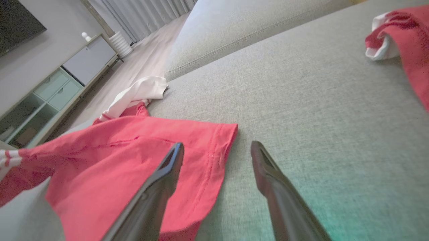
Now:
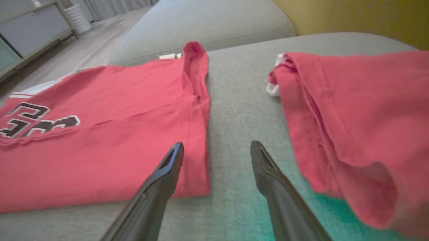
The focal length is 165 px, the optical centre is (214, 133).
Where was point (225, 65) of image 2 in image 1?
[300, 44]
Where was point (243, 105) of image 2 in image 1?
[343, 75]
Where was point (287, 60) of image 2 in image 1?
[394, 18]
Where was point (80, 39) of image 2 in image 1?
[125, 61]
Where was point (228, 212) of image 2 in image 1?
[373, 172]
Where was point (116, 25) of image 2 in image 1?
[153, 42]
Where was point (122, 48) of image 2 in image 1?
[176, 56]
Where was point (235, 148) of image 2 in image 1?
[354, 115]
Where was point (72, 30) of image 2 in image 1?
[117, 55]
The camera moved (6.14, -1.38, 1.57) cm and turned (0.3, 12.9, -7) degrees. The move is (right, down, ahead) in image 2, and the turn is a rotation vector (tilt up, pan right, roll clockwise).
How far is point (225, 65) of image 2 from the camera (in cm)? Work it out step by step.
In image 1: (300, 44)
Lens distortion: small
With the camera's turn undone = (300, 44) rotated by (-0.3, -12.9, 7) degrees = (266, 61)
Disparity in x = 266 - 225 = 41 px
Pixels from centre = 266 - 214 = 52 px
Depth = (focal length * move right - pixels from centre * move ahead) / disparity = (165 * 6.14 - 52 * 1.57) / 41 = (1013.1 - 81.64) / 41 = 931.46 / 41 = 22.7 cm
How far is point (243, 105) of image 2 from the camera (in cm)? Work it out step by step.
In image 1: (343, 75)
Lens distortion: small
With the camera's turn undone = (343, 75) rotated by (-0.3, -12.9, 7) degrees = (296, 96)
Disparity in x = 296 - 243 = 53 px
Pixels from centre = 296 - 214 = 82 px
Depth = (focal length * move right - pixels from centre * move ahead) / disparity = (165 * 6.14 - 82 * 1.57) / 53 = (1013.1 - 128.74) / 53 = 884.36 / 53 = 16.7 cm
